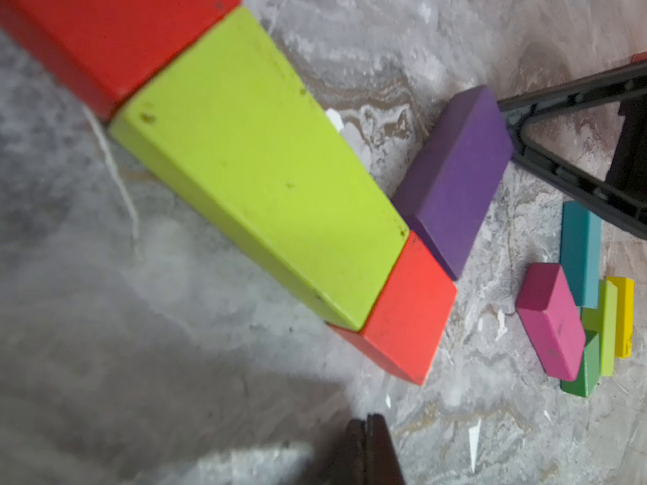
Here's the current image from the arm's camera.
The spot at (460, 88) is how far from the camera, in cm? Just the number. 12.6
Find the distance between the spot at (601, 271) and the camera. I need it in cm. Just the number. 24.8
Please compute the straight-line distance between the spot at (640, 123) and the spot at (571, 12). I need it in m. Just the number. 0.134
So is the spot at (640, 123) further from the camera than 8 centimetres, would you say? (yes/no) yes
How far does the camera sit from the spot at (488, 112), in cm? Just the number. 11.0
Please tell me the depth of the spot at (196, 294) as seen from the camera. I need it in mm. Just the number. 73
